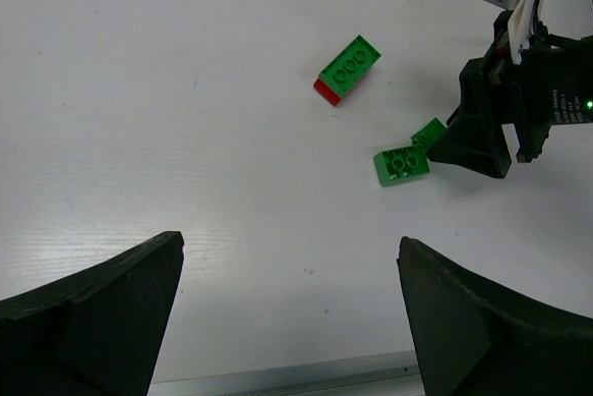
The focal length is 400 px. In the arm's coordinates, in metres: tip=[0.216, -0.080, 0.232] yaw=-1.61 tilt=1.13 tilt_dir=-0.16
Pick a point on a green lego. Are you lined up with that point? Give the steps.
Green lego: at (431, 133)
Where the gripper would land, going straight down: (240, 272)
Offset right in the picture ≈ 0.184 m
Offset up in the picture ≈ 0.139 m
Picture right, in the arm's axes = (cos(yaw), sin(yaw)) = (cos(-1.61), sin(-1.61)) = (-0.039, -0.999)
Picture up, in the arm's axes = (-sin(yaw), cos(yaw)) = (0.999, -0.039)
Move = offset right × picture right + offset up × picture up = 0.184 × (-0.039, -0.999) + 0.139 × (0.999, -0.039) = (0.132, -0.189) m
New position = tip + move = (0.216, -0.080) + (0.132, -0.189) = (0.348, -0.269) m
Distance to move = √(0.132² + (-0.189)²) = 0.231 m
Lined up (within 0.02 m)? 0.231 ≥ 0.02, so no
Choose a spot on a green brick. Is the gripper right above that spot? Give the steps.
Green brick: at (357, 58)
Where the gripper would land, going straight down: (240, 272)
Offset right in the picture ≈ 0.104 m
Offset up in the picture ≈ 0.209 m
Picture right, in the arm's axes = (cos(yaw), sin(yaw)) = (cos(-1.61), sin(-1.61)) = (-0.039, -0.999)
Picture up, in the arm's axes = (-sin(yaw), cos(yaw)) = (0.999, -0.039)
Move = offset right × picture right + offset up × picture up = 0.104 × (-0.039, -0.999) + 0.209 × (0.999, -0.039) = (0.205, -0.112) m
New position = tip + move = (0.216, -0.080) + (0.205, -0.112) = (0.421, -0.192) m
Distance to move = √(0.205² + (-0.112)²) = 0.234 m
Lined up (within 0.02 m)? 0.234 ≥ 0.02, so no
